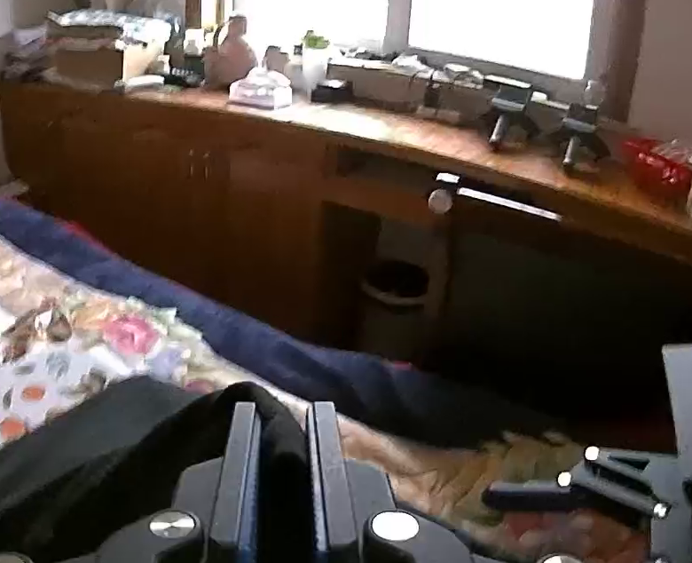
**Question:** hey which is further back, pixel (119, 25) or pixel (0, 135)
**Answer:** pixel (0, 135)

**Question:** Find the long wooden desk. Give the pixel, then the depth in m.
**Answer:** (388, 154), 1.25 m

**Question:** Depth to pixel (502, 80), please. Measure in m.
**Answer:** 1.44 m

